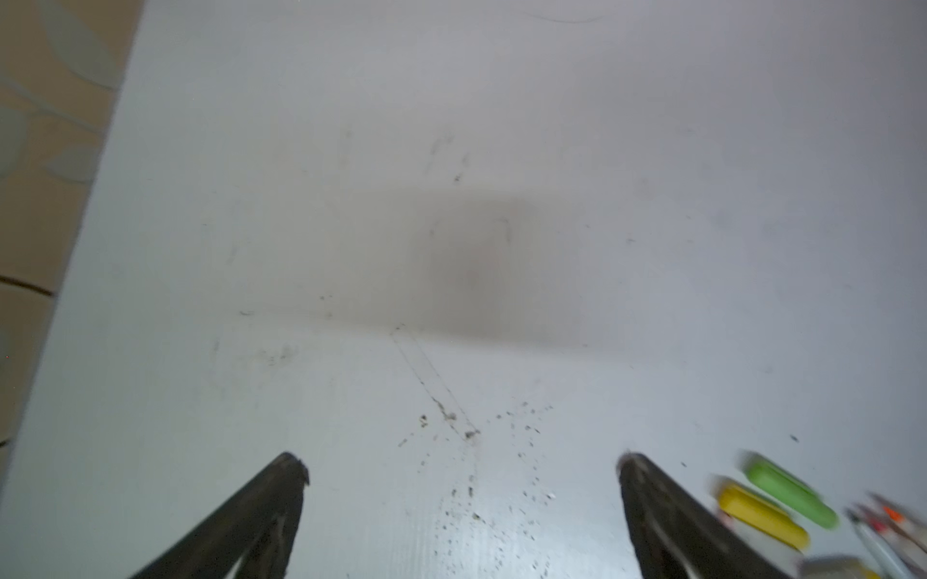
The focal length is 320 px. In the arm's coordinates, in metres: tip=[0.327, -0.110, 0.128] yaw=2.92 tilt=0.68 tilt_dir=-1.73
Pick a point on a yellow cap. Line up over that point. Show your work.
Yellow cap: pixel (738, 501)
Spot straight below the gripper: (468, 414)
Gap right in the picture ≈ 0.151 m
Gap up in the picture ≈ -0.041 m
Picture right, in the arm's axes = (cos(yaw), sin(yaw)) = (cos(2.92), sin(2.92)) = (-0.976, 0.220)
Picture up, in the arm's axes = (-sin(yaw), cos(yaw)) = (-0.220, -0.976)
Move = gap right × picture right + gap up × picture up = 0.151 × (-0.976, 0.220) + (-0.041) × (-0.220, -0.976) = (-0.138, 0.073) m
Goal = tip + move = (0.327, -0.110) + (-0.138, 0.073) = (0.189, -0.037) m
Distance to move = √((-0.138)² + 0.073²) = 0.156 m
Lined up already (within 0.02 m)? 0.156 ≥ 0.02, so no
